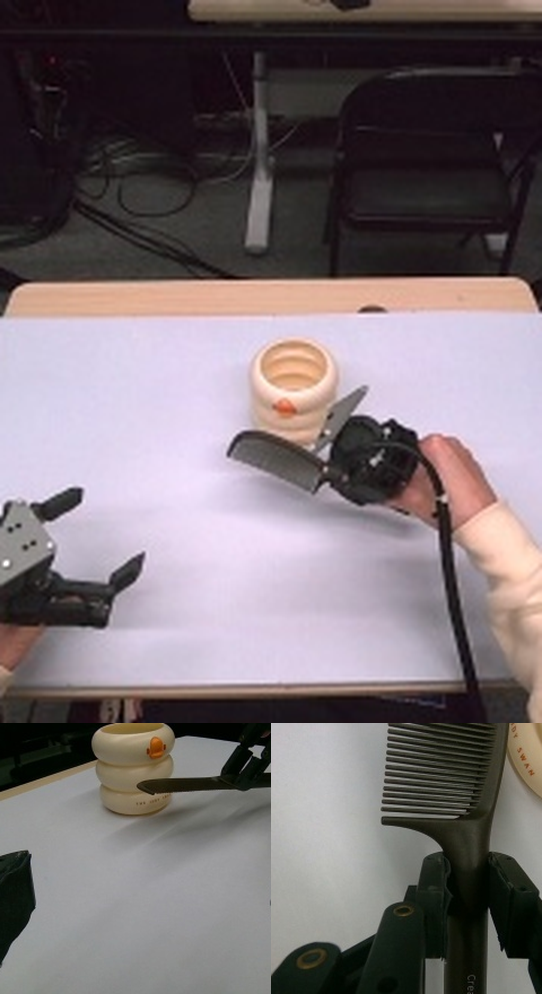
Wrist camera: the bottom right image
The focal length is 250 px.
Prompt: Depth ordering question: the point at <391, 854> in front of the point at <459, 948> relative to the camera?
Response: No.

Prompt: Depth ordering question: the point at <470, 923> in front of the point at <287, 773> relative to the camera?
Response: Yes.

Prompt: Depth ordering question: the point at <370, 749> in front of the comb seen at <456, 785> relative to the camera?
Response: No.

Prompt: Depth ordering question: the point at <452, 887> in front of the point at <510, 787> relative to the camera?
Response: Yes.

Prompt: How much distance lies between the comb seen at <456, 785> and the point at <470, 923>, point to point?
Response: 4.9 centimetres.

Prompt: How much distance lies between the point at <459, 948> and the point at <452, 887>, point to point?
Response: 2.2 centimetres.

